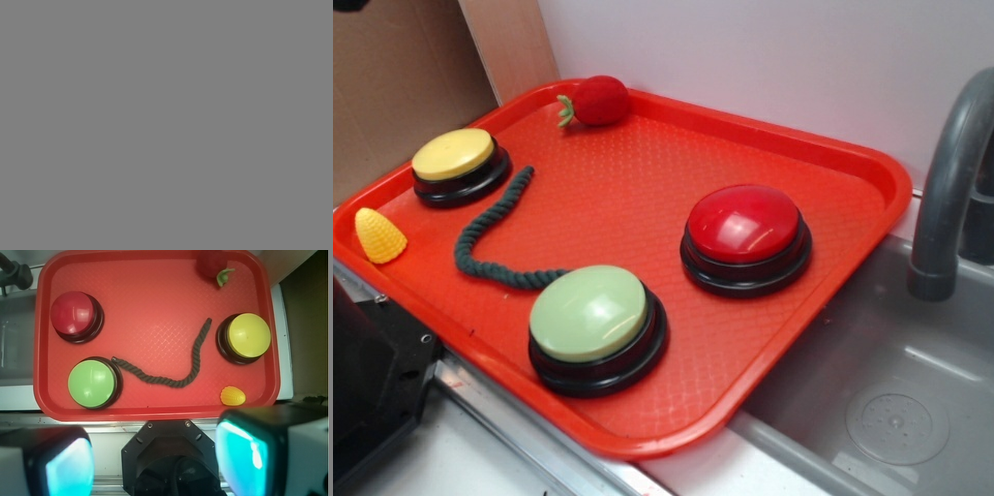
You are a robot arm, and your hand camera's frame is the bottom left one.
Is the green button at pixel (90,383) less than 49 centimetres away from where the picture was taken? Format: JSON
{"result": true}
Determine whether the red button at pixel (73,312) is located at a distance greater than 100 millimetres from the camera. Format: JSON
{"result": true}
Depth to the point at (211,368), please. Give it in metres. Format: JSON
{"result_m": 0.28}
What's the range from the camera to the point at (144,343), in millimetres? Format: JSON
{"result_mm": 286}
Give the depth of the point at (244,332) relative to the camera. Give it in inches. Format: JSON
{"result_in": 10}
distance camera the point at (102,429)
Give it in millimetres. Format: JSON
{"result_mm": 286}
